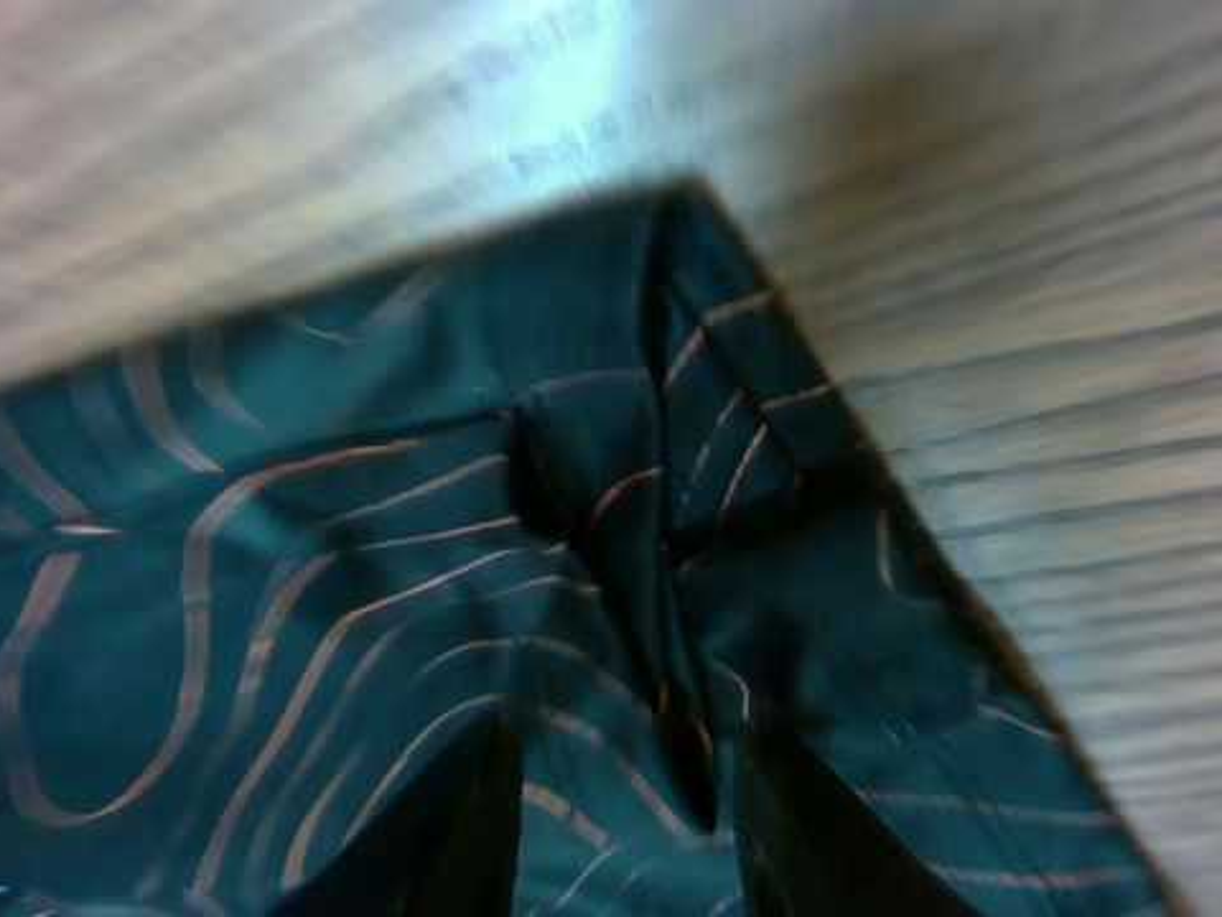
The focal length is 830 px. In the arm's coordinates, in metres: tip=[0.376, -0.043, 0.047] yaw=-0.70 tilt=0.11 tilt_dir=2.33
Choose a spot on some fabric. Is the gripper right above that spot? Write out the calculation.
Fabric: pixel (474, 495)
Going straight down, the gripper lands at: (652, 578)
Error right in the image ≈ -0.029 m
Error up in the image ≈ 0.012 m
Image right, in the arm's axes = (cos(yaw), sin(yaw)) = (cos(-0.70), sin(-0.70)) = (0.765, -0.644)
Image up, in the arm's axes = (-sin(yaw), cos(yaw)) = (0.644, 0.765)
Move = error right × image right + error up × image up = -0.029 × (0.765, -0.644) + 0.012 × (0.644, 0.765) = (-0.014, 0.028) m
Goal = tip + move = (0.376, -0.043) + (-0.014, 0.028) = (0.362, -0.015) m
Length of the move = √((-0.014)² + 0.028²) = 0.031 m
Lined up (within 0.02 m)? 0.031 ≥ 0.02, so no
